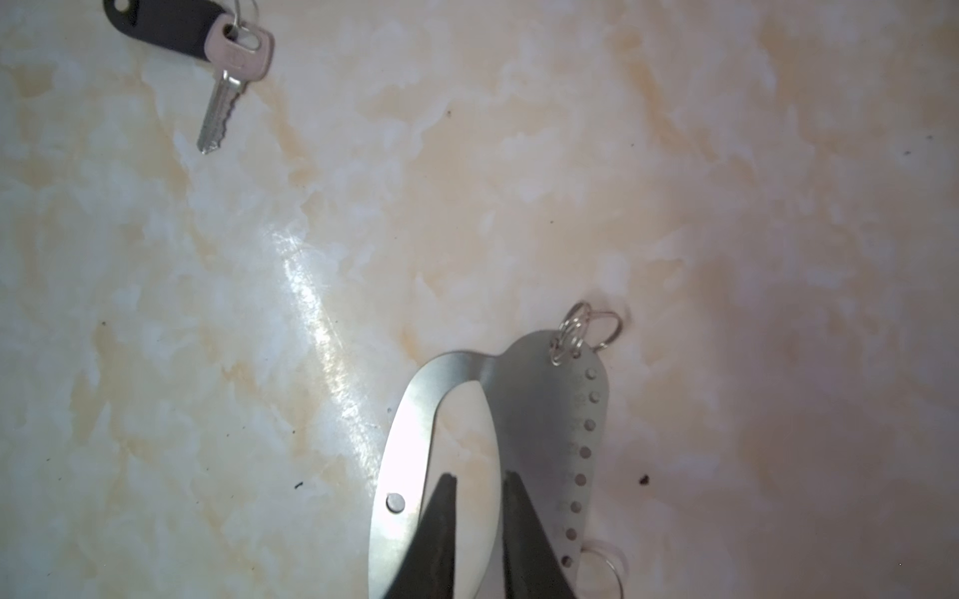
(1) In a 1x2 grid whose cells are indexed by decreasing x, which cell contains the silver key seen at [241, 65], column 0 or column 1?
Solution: column 1
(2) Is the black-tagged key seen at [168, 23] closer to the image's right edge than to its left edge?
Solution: no
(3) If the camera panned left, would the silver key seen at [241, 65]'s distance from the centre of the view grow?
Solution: no
